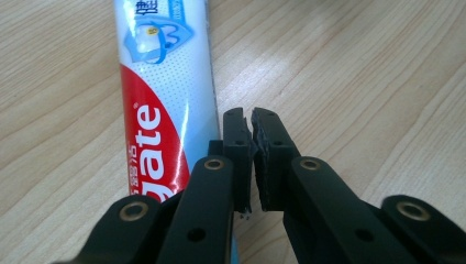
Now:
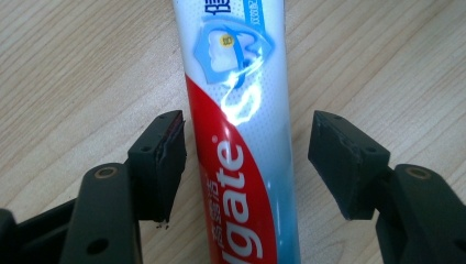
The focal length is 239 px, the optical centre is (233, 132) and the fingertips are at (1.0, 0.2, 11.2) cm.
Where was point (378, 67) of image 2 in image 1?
[300, 67]
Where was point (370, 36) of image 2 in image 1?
[291, 43]
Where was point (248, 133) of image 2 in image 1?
[165, 97]
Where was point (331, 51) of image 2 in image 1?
[257, 54]
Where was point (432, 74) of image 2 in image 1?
[348, 72]
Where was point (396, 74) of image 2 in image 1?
[317, 72]
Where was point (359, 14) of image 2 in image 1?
[279, 28]
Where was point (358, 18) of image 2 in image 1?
[278, 31]
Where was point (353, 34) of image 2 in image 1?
[275, 42]
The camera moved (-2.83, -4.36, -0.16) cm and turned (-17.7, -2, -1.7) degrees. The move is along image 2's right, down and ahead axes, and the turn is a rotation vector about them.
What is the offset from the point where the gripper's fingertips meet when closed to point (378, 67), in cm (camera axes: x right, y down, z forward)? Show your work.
Same point in image 1: (300, 67)
Lens distortion: small
With the camera's turn undone = (300, 67) rotated by (17.7, 2, 1.7) degrees = (323, -21)
Disparity in y = -21 − 67 = -88 px
Pixels from centre = -21 − 132 = -153 px
Depth = (focal length × move down − pixels from centre × move ahead) ÷ disparity = (239 × (-4.36) − (-153) × (-0.16)) ÷ (-88) = (-1042.04 − 24.48) ÷ (-88) = -1066.52 ÷ (-88) = 12.1 cm
Right of the camera = (x − centre x) × depth ÷ focal length = (378 − 233) × 12.1 ÷ 239 = 7.3 cm
Down from the camera = (y − centre y) × depth ÷ focal length = (67 − 132) × 12.1 ÷ 239 = -3.3 cm
Offset = (right, down, depth) − fingertips = (7.3, -3.3, 12.1) − (1.0, 0.2, 11.2) = (6.3, -3.5, 0.9) cm
If I closed now, would that point be between the fingertips? no
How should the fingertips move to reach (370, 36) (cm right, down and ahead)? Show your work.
Same point in image 1: (291, 43)
Lens distortion: small
With the camera's turn undone = (291, 43) rotated by (17.7, 2, 1.7) degrees = (316, -55)
Disparity in y = -55 − 36 = -91 px
Pixels from centre = -55 − 132 = -187 px
Depth = (focal length × move down − pixels from centre × move ahead) ÷ disparity = (239 × (-4.36) − (-187) × (-0.16)) ÷ (-91) = (-1042.04 − 29.92) ÷ (-91) = -1071.96 ÷ (-91) = 11.8 cm
Right of the camera = (x − centre x) × depth ÷ focal length = (370 − 233) × 11.8 ÷ 239 = 6.8 cm
Down from the camera = (y − centre y) × depth ÷ focal length = (36 − 132) × 11.8 ÷ 239 = -4.7 cm
Offset = (right, down, depth) − fingertips = (6.8, -4.7, 11.8) − (1.0, 0.2, 11.2) = (5.8, -4.9, 0.6) cm
If I closed now, would that point be between the fingertips? no
